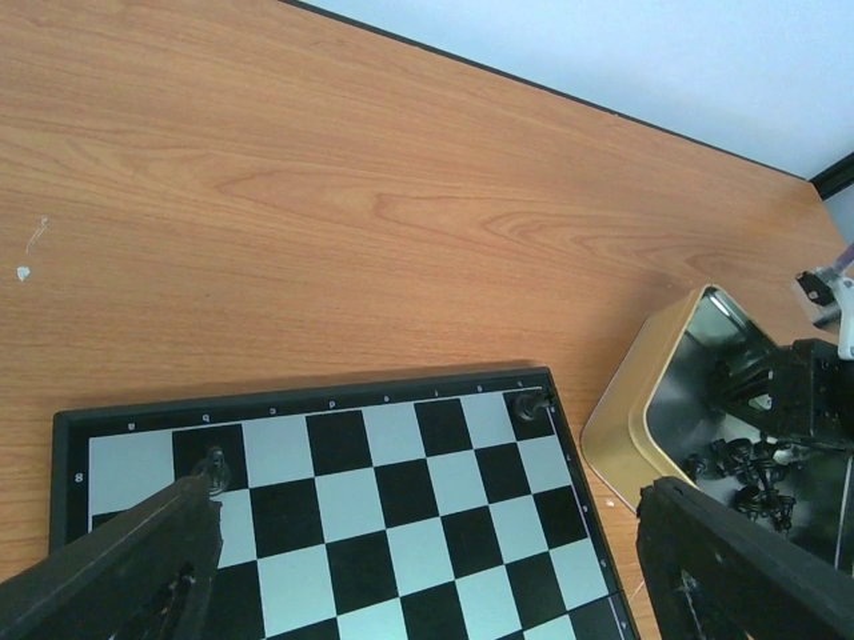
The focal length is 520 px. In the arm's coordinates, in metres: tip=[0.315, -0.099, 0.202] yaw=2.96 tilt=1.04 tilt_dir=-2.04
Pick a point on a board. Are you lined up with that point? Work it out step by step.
Board: at (395, 510)
Spot straight below the gripper: (262, 580)
Error right in the image: about 0.062 m
Error up in the image: about 0.036 m
Image right, in the arm's axes = (cos(yaw), sin(yaw)) = (cos(2.96), sin(2.96)) = (-0.984, 0.181)
Image up, in the arm's axes = (-sin(yaw), cos(yaw)) = (-0.181, -0.984)
Move = error right * image right + error up * image up = 0.062 * (-0.984, 0.181) + 0.036 * (-0.181, -0.984) = (-0.068, -0.024) m
Target = tip + move = (0.315, -0.099) + (-0.068, -0.024) = (0.247, -0.123) m
Length of the move = sqrt((-0.068)^2 + (-0.024)^2) = 0.072 m
Lined up (within 0.02 m)? 0.072 >= 0.02, so no
